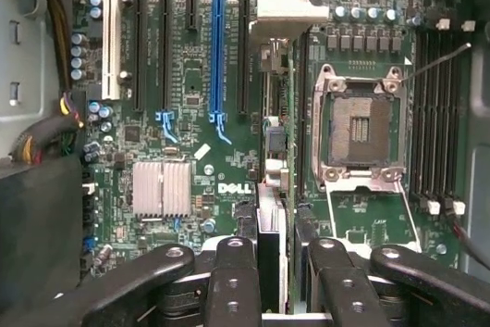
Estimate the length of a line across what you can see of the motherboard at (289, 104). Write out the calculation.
Real size ≈ 30.4 cm
Opposite edges: (87, 109), (466, 101)
Size in pixels = √((466 − 87)² + (109 − 101)²) = 379 px
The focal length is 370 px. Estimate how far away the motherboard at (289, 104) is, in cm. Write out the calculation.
Depth = focal length × real size ÷ size in pixels = 370 × 30.4 ÷ 379 = 29.7 cm
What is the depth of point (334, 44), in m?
0.289
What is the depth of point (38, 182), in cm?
21.0
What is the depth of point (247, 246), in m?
0.107
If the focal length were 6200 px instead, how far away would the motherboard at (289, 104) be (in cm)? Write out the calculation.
Depth = focal length × real size ÷ size in pixels = 6200 × 30.4 ÷ 379 = 497.3 cm
